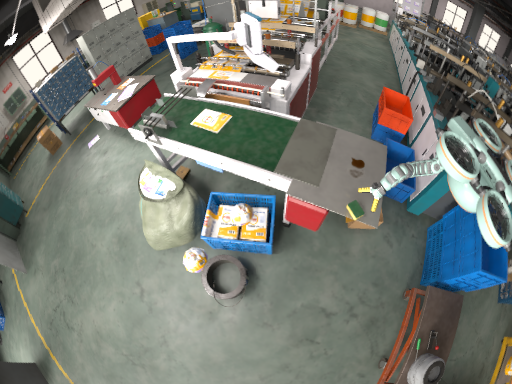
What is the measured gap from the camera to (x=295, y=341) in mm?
1385

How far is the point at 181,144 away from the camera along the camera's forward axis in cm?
140.9

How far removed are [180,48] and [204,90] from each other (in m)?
3.591

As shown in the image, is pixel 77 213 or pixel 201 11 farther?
pixel 201 11

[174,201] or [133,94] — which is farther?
[133,94]

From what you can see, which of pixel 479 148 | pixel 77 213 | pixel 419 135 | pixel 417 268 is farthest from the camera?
pixel 77 213

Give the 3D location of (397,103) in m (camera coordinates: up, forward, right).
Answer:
(1.232, 2.189, 1.969)

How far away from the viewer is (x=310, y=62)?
199.4 cm

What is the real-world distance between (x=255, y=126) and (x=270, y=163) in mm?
363

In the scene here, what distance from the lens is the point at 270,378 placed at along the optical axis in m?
1.225

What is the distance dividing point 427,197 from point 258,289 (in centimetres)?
181.5

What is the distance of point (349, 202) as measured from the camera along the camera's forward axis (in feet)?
3.519

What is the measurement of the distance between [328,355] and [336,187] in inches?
56.70

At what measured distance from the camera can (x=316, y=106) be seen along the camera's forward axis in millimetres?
2727

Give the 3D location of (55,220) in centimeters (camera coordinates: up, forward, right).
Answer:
(-46.3, 216.7, -326.1)

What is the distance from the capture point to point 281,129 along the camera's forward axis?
4.654 feet

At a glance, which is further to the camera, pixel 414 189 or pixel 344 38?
pixel 344 38

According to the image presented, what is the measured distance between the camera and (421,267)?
152.3cm

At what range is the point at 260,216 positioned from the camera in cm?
171.1

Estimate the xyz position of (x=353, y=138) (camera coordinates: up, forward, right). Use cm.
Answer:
(37.7, 130.0, 68.8)

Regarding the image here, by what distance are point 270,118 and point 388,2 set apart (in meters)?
14.706

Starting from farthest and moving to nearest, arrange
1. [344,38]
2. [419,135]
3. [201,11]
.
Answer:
[201,11] → [344,38] → [419,135]

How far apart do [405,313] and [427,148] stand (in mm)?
1643
